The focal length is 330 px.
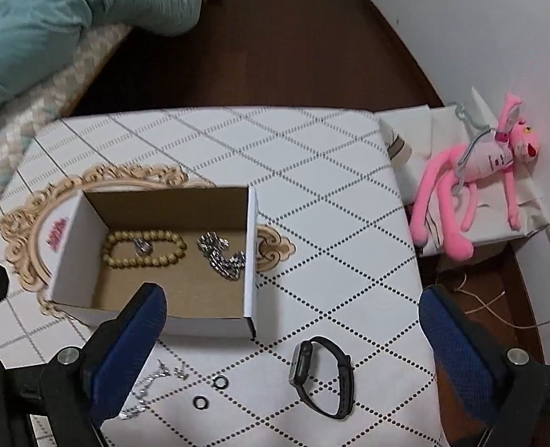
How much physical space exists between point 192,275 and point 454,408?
0.70 m

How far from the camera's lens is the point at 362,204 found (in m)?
0.36

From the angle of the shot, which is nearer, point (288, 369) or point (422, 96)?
point (288, 369)

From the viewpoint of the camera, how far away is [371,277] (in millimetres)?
314

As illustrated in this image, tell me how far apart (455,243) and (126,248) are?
1.791ft

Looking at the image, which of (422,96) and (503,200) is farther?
(422,96)

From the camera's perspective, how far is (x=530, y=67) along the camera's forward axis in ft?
1.77

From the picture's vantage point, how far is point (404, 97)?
1.18 metres

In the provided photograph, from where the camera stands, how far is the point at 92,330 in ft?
0.92

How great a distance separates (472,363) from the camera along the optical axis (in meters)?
0.07

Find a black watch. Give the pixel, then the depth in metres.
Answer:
(324,376), 0.265 metres

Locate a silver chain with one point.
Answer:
(218, 257)

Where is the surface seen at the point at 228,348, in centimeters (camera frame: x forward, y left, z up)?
(27.9, 4.3, -11.4)

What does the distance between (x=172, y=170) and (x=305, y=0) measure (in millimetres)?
1941

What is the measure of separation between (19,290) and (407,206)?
745 millimetres

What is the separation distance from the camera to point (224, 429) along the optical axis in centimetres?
23.9

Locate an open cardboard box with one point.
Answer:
[250,260]

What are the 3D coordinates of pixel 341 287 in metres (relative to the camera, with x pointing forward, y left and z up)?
(0.310, -0.064, -0.063)

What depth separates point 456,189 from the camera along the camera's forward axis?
2.199 feet

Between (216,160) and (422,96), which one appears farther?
(422,96)

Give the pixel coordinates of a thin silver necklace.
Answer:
(144,392)

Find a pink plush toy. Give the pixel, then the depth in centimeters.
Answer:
(479, 176), 66.4 centimeters

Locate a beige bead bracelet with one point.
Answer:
(144,250)
